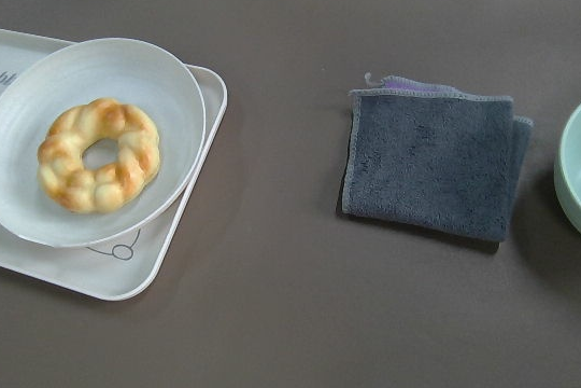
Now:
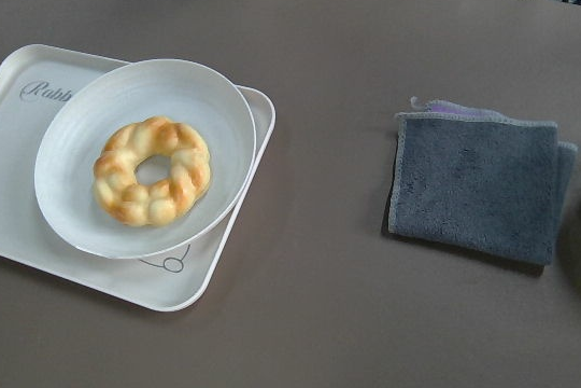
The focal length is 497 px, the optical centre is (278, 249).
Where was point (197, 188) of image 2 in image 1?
[145, 171]
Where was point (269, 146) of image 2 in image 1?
[222, 126]
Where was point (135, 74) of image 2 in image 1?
[80, 55]
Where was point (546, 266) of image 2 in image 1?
[500, 243]
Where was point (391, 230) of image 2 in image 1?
[345, 210]
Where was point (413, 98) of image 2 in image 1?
[367, 74]
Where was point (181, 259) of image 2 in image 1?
[130, 246]
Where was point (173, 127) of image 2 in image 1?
[120, 109]
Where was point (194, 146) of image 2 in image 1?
[141, 128]
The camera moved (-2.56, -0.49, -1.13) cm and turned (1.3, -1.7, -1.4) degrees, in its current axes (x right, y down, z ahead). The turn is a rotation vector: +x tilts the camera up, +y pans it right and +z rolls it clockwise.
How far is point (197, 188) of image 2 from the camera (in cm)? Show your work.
In image 1: (145, 171)
Lens distortion: small
Corrected for the turn = (145, 171) rotated by (-1.3, 1.7, 1.4) degrees = (163, 180)
Parallax in x = 163 - 197 = -34 px
Pixels from centre = 163 - 278 = -115 px
Depth = (focal length * move right - pixels from centre * move ahead) / parallax = (497 * (-2.56) - (-115) * (-1.13)) / (-34) = (-1272.32 - 129.95) / (-34) = -1402.27 / (-34) = 41.2 cm
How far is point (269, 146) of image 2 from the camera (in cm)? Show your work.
In image 1: (222, 126)
Lens distortion: small
Corrected for the turn = (222, 126) rotated by (-1.3, 1.7, 1.4) degrees = (240, 137)
Parallax in x = 240 - 269 = -29 px
Pixels from centre = 240 - 278 = -38 px
Depth = (focal length * move right - pixels from centre * move ahead) / parallax = (497 * (-2.56) - (-38) * (-1.13)) / (-29) = (-1272.32 - 42.94) / (-29) = -1315.26 / (-29) = 45.4 cm
